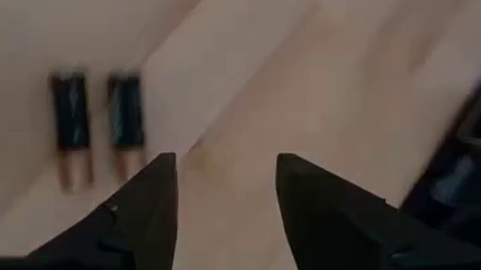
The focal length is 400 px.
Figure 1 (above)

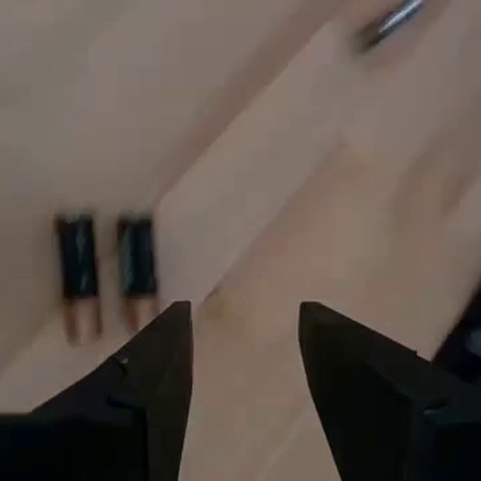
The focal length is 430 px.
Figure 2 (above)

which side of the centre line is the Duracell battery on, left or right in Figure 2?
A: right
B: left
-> B: left
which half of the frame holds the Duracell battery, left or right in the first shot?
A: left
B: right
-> A: left
